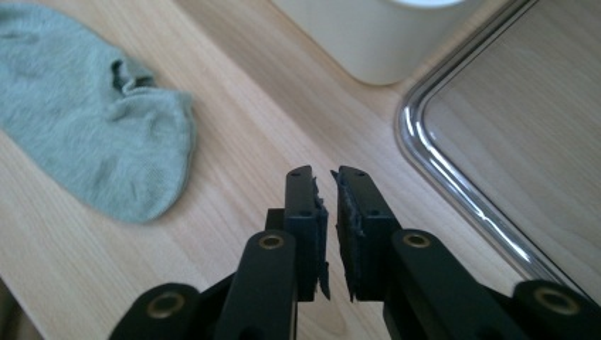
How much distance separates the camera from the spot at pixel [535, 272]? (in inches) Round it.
6 in

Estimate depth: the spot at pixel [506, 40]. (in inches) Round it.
7 in

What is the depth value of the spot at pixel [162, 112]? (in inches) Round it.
7 in

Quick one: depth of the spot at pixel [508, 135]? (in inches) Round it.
7 in

